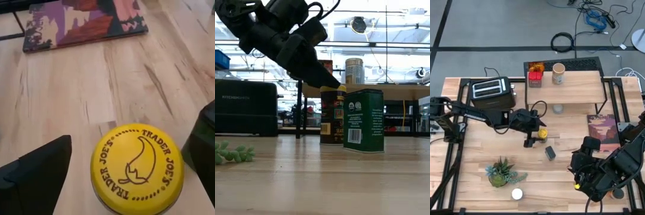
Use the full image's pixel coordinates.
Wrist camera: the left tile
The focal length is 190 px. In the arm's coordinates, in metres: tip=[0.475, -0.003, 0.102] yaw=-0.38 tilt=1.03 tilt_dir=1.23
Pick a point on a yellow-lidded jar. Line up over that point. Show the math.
Yellow-lidded jar: pixel (136, 167)
Spot straight below the gripper: (133, 143)
Offset right in the picture ≈ 0.000 m
Offset up in the picture ≈ -0.017 m
Picture right, in the arm's axes = (cos(yaw), sin(yaw)) = (cos(-0.38), sin(-0.38)) = (0.929, -0.371)
Picture up, in the arm's axes = (-sin(yaw), cos(yaw)) = (0.371, 0.929)
Move = offset right × picture right + offset up × picture up = 0.000 × (0.929, -0.371) + (-0.017) × (0.371, 0.929) = (-0.006, -0.016) m
New position = tip + move = (0.475, -0.003) + (-0.006, -0.016) = (0.469, -0.019) m
Distance to move = √((-0.006)² + (-0.016)²) = 0.017 m
Lined up to begin with (within 0.02 m)? 0.017 < 0.02, so yes
